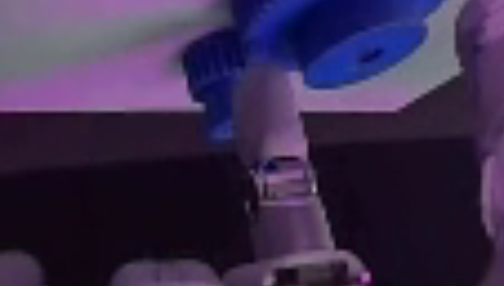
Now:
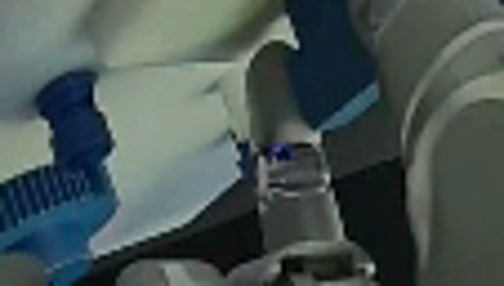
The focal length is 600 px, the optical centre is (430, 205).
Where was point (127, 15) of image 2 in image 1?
out of view
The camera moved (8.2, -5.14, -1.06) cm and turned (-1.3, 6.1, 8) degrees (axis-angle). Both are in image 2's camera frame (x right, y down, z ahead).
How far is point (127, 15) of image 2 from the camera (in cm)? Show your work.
Same point in image 1: out of view, so can't triangulate
Depth by eye ≈ 10.2 cm
